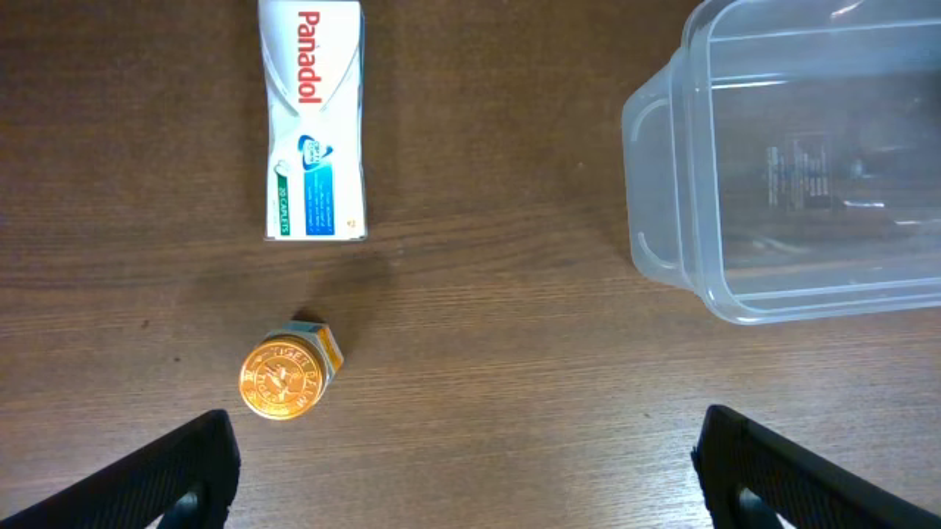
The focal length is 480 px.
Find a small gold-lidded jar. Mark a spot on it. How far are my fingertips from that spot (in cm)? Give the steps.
Where the fingertips would meet: at (467, 434), depth ~ 9.5 cm
Small gold-lidded jar: at (291, 365), depth ~ 22.2 cm
Ahead = object depth - fingertip depth = 22.2 - 9.5 = 12.7 cm
Right of the fingertips ~ -8.3 cm
Down from the fingertips ~ 1.3 cm
Distance = sqrt(ahead**2 + right**2 + down**2) = sqrt(12.7**2 + (-8.3)**2 + 1.3**2) = 15.2 cm
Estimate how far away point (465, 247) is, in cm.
28.1
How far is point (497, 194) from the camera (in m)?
0.281
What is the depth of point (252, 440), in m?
0.275
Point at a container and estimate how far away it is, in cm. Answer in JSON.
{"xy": [782, 124], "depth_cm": 29.2}
